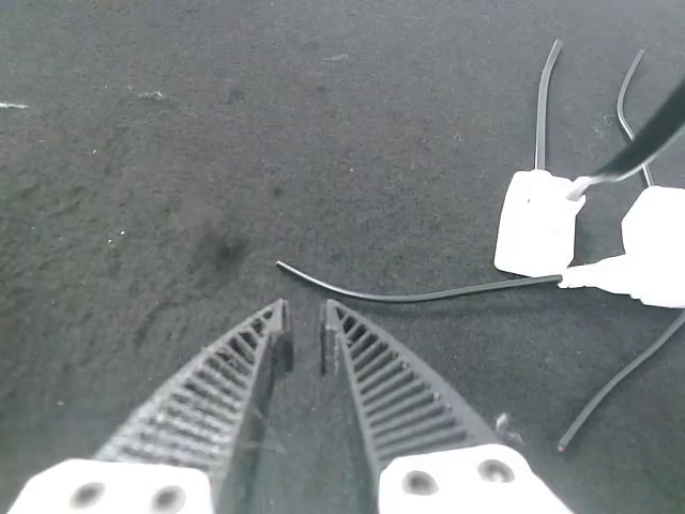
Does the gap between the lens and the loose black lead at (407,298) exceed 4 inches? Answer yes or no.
yes
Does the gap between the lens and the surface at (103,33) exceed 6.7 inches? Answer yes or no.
yes
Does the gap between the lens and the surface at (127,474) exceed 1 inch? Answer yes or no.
yes
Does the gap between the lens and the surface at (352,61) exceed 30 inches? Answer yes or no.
no
